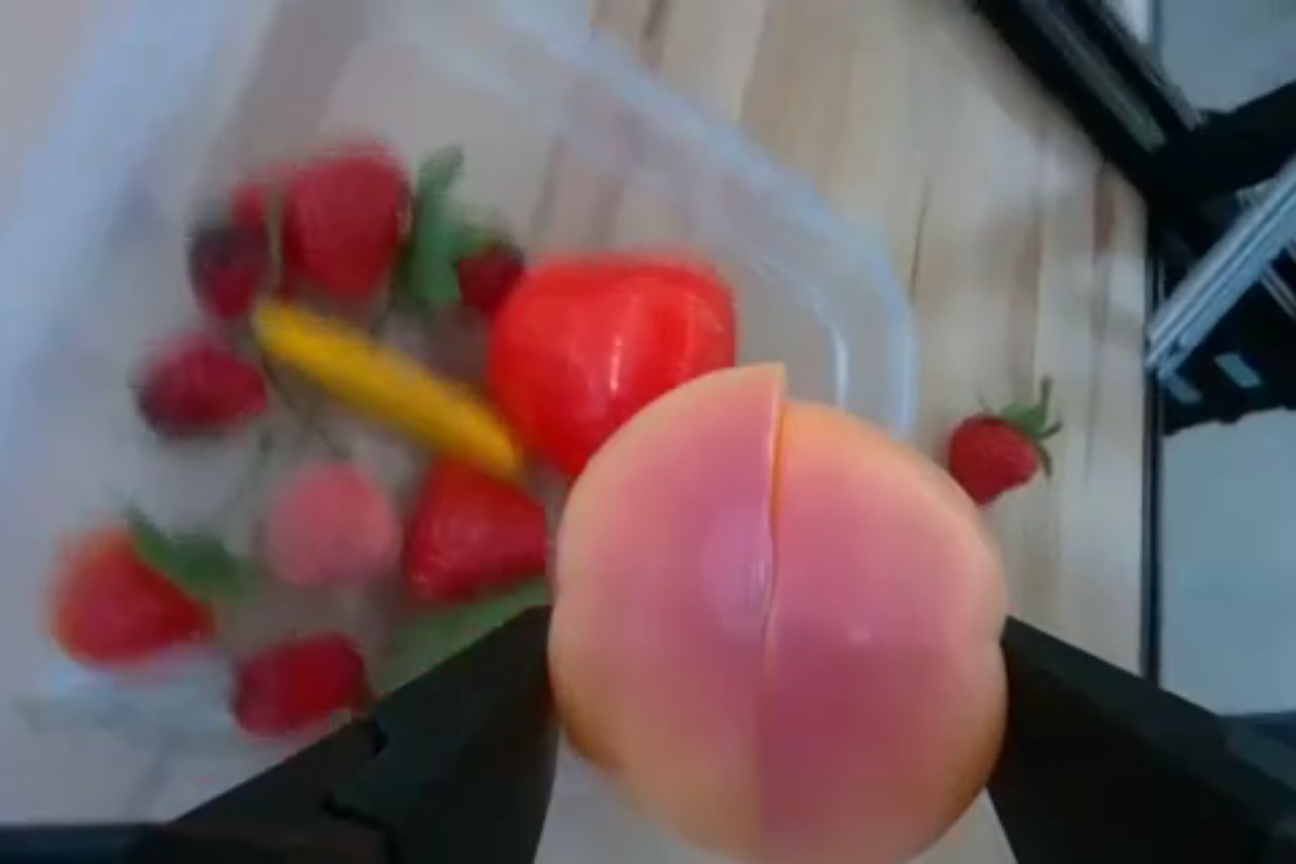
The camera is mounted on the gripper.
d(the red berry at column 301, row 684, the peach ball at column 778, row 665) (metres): 0.118
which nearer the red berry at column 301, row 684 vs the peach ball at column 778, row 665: peach ball
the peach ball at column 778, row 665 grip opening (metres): 0.051
